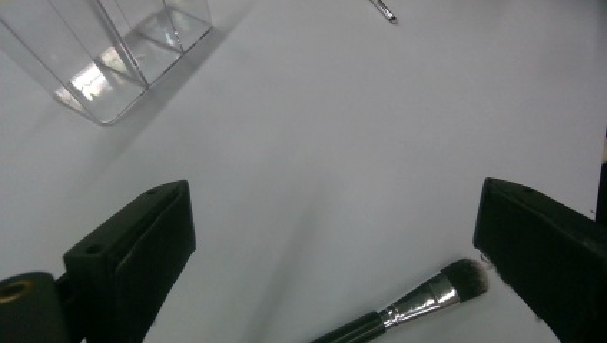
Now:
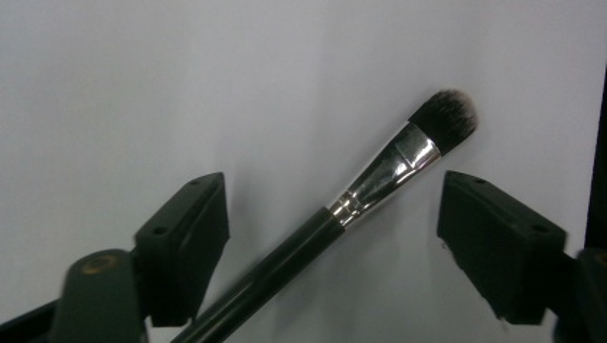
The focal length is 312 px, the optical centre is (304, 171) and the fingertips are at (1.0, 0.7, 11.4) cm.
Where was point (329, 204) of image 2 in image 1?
[378, 309]
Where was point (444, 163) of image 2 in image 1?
[462, 309]
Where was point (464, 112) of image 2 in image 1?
[479, 276]
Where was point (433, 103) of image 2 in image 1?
[458, 264]
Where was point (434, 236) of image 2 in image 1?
out of view
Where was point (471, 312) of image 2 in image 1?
out of view
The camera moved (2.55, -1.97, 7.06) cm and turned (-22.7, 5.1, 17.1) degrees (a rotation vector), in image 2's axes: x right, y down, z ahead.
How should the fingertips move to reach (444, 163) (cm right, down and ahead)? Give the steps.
Match in image 1: (462, 309)
Lens distortion: small
Corrected for the turn = (462, 309) rotated by (22.7, -5.1, -17.1) degrees = (433, 134)
Parallax in y = 134 - 163 = -29 px
Pixels from centre = 134 - 171 = -37 px
Depth = (focal length * move down - pixels from centre * move ahead) / parallax = (312 * (-1.97) - (-37) * 7.06) / (-29) = (-614.64 - (-261.22)) / (-29) = -353.42 / (-29) = 12.2 cm
Right of the camera = (x - centre x) * depth / focal length = (444 - 304) * 12.2 / 312 = 5.5 cm
Down from the camera = (y - centre y) * depth / focal length = (163 - 171) * 12.2 / 312 = -0.3 cm
Offset = (right, down, depth) - fingertips = (5.5, -0.3, 12.2) - (1.0, 0.7, 11.4) = (4.5, -1.0, 0.8) cm
Between the fingers? maybe
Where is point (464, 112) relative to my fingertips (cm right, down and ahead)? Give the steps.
Match in image 1: (479, 276)
Lens distortion: small, but there's too little parallax to triangulate reliably
Depth by eye: about 12.0 cm
Right of the camera = (x - centre x) * depth / focal length = (464 - 304) * 12.0 / 312 = 6.2 cm
Down from the camera = (y - centre y) * depth / focal length = (112 - 171) * 12.0 / 312 = -2.3 cm
Offset = (right, down, depth) - fingertips = (6.2, -2.3, 12.0) - (1.0, 0.7, 11.4) = (5.2, -3.0, 0.6) cm
Between the fingers? no
